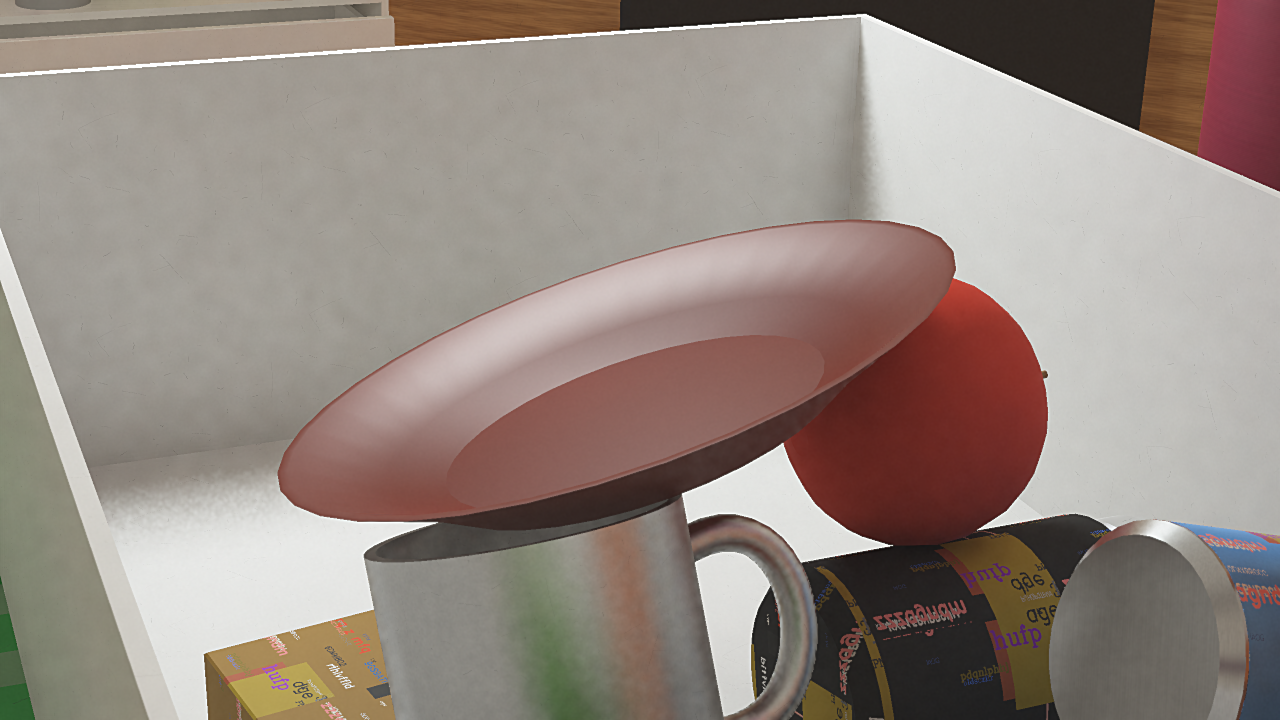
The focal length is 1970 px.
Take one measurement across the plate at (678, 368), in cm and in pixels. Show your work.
True size: about 18.0 cm
Edges: (286, 496), (951, 280)
Apparent size = sqrt((951 - 286)^2 + (496 - 280)^2) = 699 px
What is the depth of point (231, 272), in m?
0.813
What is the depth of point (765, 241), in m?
0.606
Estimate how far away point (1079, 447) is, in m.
0.768
